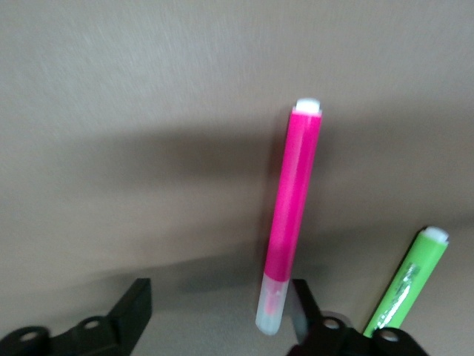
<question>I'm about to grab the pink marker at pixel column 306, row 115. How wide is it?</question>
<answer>1.4 cm</answer>
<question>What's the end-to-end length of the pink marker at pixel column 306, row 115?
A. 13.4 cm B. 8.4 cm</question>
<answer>A</answer>
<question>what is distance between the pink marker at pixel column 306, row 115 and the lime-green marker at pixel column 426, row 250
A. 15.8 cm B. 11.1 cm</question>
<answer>B</answer>
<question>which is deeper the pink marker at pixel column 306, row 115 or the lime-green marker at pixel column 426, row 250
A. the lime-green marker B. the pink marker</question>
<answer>A</answer>
